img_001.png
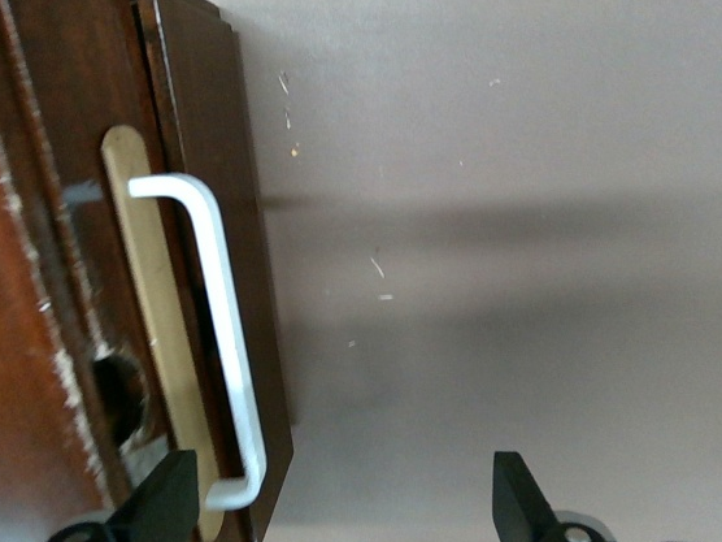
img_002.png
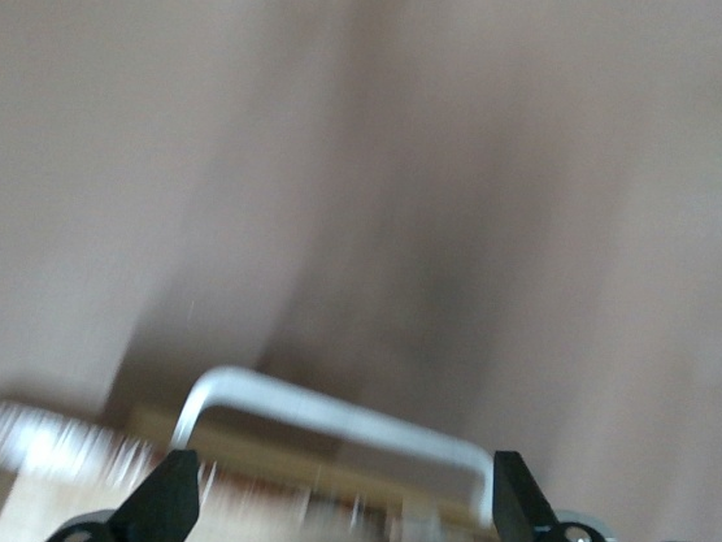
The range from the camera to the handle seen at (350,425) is 40.1 cm.
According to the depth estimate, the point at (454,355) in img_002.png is 42.4 cm from the camera.
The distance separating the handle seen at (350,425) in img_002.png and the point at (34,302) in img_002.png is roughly 24.6 cm.
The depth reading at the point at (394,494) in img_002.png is 24.9 cm.
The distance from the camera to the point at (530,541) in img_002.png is 11.0 cm.
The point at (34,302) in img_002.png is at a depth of 35.8 cm.
